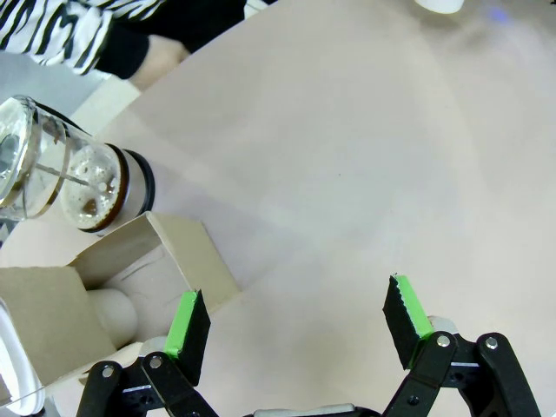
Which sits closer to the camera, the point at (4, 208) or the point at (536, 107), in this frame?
The point at (4, 208)
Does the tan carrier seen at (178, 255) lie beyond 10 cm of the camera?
Yes
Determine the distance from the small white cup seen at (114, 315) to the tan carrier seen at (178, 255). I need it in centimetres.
12.9 cm
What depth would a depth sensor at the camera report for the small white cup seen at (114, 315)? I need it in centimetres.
27.3 cm
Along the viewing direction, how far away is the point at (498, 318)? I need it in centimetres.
24.3 cm
